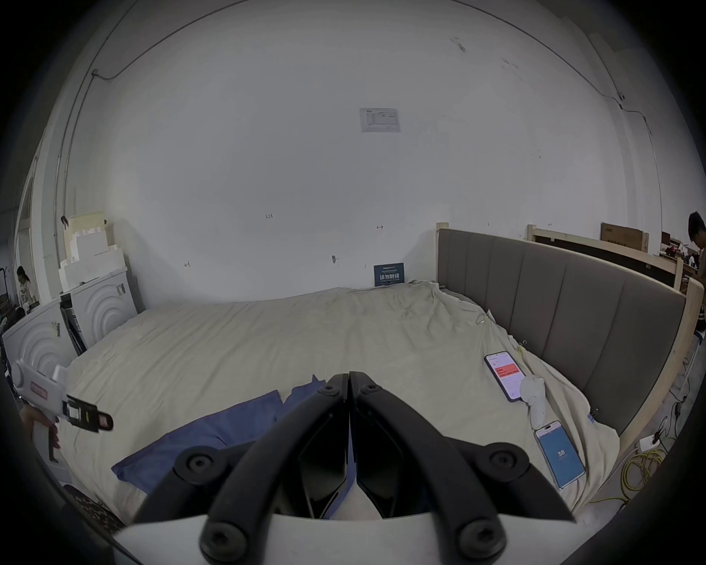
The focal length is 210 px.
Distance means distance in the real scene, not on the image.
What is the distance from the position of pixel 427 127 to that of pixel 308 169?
2.446 feet

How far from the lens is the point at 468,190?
1.11 m

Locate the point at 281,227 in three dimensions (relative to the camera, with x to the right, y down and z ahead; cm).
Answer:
(-39.4, -30.7, 111.6)

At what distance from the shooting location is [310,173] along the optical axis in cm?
104.6

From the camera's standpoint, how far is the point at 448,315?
2.384 ft

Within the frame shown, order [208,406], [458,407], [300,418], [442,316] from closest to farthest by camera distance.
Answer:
[300,418]
[458,407]
[208,406]
[442,316]

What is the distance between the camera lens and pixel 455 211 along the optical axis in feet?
3.76

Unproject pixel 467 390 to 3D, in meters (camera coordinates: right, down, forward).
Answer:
(0.262, 0.247, 0.404)

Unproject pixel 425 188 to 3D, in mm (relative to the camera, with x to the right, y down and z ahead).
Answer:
(416, -540, 1102)

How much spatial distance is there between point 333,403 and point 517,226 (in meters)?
1.68

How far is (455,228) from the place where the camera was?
1.18 m

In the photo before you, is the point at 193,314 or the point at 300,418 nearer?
the point at 300,418

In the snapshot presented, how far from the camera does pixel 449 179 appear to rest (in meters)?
1.09

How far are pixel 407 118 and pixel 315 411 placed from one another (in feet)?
4.56

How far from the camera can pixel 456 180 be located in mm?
1093

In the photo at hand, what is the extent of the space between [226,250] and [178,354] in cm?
71.3

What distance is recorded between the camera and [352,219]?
113.3cm

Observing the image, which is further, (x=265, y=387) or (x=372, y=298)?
(x=372, y=298)

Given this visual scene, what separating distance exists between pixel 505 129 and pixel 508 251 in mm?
1229

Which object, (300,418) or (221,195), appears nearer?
(300,418)

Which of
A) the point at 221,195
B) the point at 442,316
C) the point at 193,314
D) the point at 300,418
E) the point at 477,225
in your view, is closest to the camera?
the point at 300,418

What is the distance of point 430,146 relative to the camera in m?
1.03

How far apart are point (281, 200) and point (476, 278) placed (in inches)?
40.57
